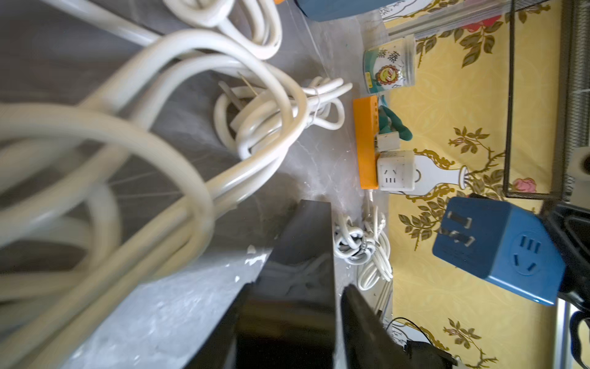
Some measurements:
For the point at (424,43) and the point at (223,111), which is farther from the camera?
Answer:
Probably the point at (424,43).
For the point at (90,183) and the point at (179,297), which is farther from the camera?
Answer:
Probably the point at (179,297).
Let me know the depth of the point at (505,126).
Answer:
That's 55.3 cm.
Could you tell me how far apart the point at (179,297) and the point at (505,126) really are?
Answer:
My estimate is 78.9 cm.
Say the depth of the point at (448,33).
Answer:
The point at (448,33) sits about 60.6 cm away.
